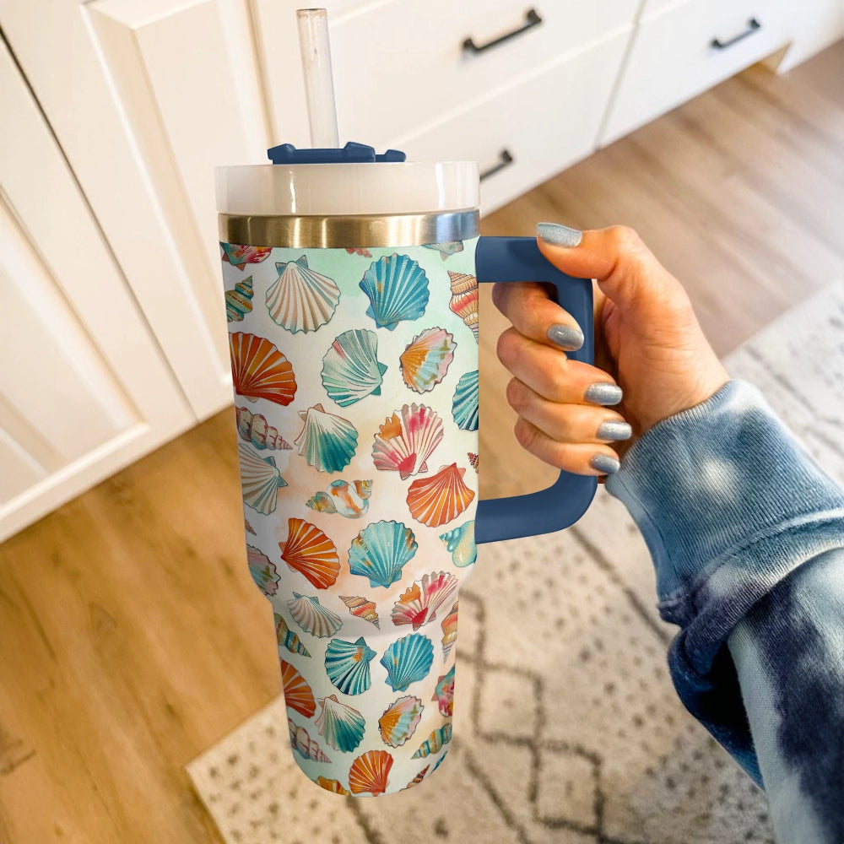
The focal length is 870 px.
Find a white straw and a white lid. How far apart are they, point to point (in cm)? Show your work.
White straw: pixel (318, 76), depth ≈ 34.4 cm
White lid: pixel (347, 189), depth ≈ 30.9 cm
Offset across the image ≈ 5.6 cm
Depth offset = 34.4 - 30.9 = 3.5 cm
Straight-line distance = √(offset across the image² + depth offset²) = √(5.6² + 3.5²) = 6.6 cm
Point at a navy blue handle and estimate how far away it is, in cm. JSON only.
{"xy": [566, 485], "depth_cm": 41.4}
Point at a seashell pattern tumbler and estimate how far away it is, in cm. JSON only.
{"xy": [369, 438], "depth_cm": 33.0}
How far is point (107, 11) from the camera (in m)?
0.475
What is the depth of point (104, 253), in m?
0.591
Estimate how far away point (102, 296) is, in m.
0.618
